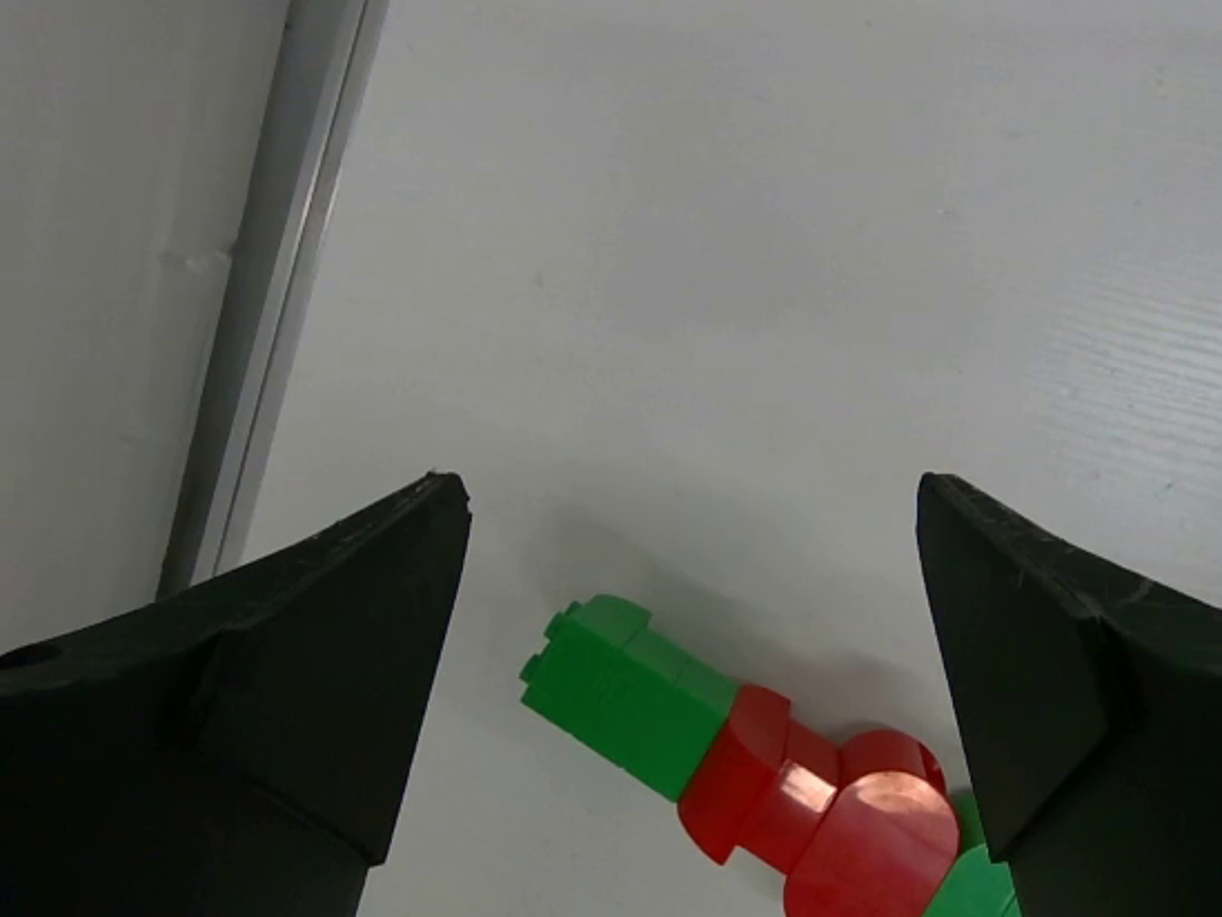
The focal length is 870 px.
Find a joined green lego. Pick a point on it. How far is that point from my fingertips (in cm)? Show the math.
Where the fingertips would meet: pixel (684, 492), depth: about 14.9 cm
Joined green lego: pixel (611, 679), depth: about 26.9 cm
Ahead = object depth - fingertip depth = 26.9 - 14.9 = 12.0 cm
Right of the fingertips: about -2.7 cm
Down from the fingertips: about 7.1 cm
Straight-line distance = sqrt(ahead^2 + right^2 + down^2) = sqrt(12.0^2 + (-2.7)^2 + 7.1^2) = 14.2 cm
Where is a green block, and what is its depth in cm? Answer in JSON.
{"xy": [967, 884], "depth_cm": 25.3}
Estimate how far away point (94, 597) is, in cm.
40.6
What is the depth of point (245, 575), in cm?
9.9
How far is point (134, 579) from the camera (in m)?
0.426
